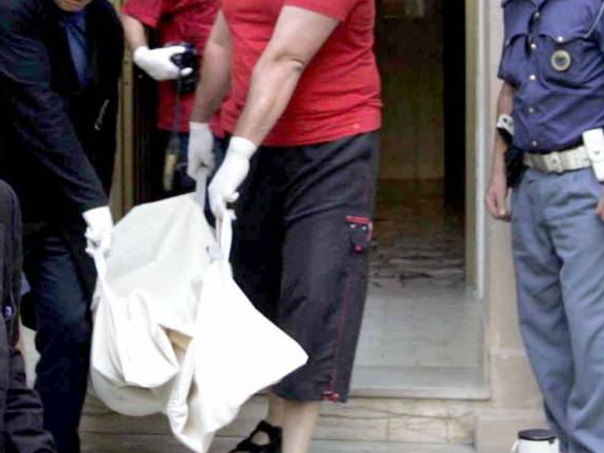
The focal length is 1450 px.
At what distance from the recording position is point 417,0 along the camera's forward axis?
13.3m

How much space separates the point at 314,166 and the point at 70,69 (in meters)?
0.77

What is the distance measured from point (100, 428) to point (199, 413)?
140cm

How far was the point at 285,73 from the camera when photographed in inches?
162

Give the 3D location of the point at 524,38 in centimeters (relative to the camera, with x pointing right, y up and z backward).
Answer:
(70, 59, -461)

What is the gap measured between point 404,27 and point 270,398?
360 inches

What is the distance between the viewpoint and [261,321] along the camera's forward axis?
12.7 feet

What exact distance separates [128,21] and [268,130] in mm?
1806

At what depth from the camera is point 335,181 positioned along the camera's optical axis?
14.1 ft

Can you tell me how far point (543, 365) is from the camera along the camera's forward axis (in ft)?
15.4

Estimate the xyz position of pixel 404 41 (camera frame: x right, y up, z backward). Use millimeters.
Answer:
(968, 1755, -13799)

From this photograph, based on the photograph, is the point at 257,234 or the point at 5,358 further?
the point at 257,234

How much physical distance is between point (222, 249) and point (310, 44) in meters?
0.63

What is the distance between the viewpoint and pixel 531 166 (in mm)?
4643

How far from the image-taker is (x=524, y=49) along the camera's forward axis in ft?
15.1

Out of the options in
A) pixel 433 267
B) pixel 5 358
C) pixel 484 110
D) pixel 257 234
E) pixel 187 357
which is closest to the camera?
pixel 5 358

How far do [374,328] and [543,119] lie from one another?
191 centimetres

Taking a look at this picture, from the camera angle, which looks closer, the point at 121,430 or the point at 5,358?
the point at 5,358

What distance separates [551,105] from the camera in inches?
178

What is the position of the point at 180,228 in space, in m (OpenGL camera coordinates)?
(-0.36, 0.00, -4.27)

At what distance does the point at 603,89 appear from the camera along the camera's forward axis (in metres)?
4.49

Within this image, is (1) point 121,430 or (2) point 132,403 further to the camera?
(1) point 121,430

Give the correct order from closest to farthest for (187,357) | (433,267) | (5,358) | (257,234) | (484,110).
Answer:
(5,358) → (187,357) → (257,234) → (484,110) → (433,267)
